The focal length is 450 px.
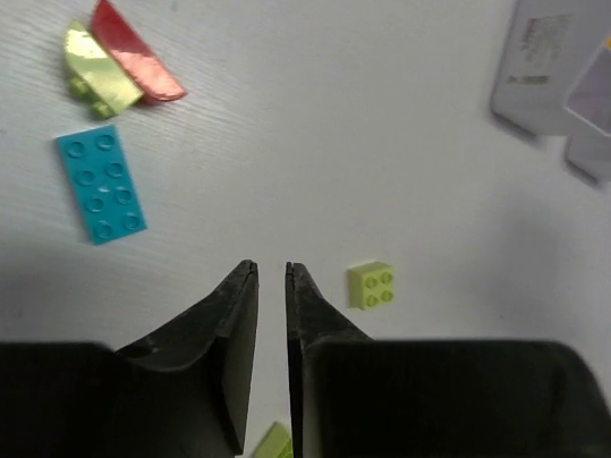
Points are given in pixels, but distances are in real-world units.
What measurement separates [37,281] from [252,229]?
14.0 cm

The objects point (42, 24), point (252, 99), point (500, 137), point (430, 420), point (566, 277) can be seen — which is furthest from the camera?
point (566, 277)

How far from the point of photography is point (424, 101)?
38.8 cm

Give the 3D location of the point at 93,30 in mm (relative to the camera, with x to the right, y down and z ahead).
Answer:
(-109, -102, 221)

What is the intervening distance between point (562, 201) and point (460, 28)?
252 mm

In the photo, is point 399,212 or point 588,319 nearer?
point 399,212

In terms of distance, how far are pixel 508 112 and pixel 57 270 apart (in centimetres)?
40.2

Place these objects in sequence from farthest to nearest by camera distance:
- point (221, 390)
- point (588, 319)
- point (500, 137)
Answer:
point (588, 319) > point (500, 137) > point (221, 390)

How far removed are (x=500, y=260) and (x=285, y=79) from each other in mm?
310

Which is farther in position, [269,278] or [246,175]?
[269,278]

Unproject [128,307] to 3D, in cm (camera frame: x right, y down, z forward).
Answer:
(-11.5, 5.1, 28.5)

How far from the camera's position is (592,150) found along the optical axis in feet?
1.600

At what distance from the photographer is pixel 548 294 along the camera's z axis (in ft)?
1.774

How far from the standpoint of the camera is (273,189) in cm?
32.6

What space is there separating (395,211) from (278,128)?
134 mm

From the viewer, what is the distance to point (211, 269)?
12.21 inches

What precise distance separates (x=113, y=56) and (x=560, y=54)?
0.357 meters

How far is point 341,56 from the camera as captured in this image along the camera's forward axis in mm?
337

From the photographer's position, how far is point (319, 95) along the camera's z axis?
332 millimetres

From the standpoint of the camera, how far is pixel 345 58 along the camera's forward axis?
1.112ft

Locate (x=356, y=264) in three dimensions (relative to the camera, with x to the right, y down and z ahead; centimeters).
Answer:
(4.3, 3.0, 37.8)

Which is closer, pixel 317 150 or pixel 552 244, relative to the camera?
pixel 317 150

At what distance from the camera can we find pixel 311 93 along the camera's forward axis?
1.078ft
